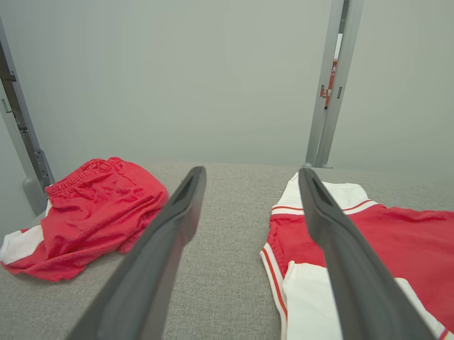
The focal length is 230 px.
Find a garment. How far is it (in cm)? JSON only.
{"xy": [109, 197], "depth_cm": 31.3}
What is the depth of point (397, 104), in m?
0.698
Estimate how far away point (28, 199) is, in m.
0.630
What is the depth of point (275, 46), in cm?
64.7
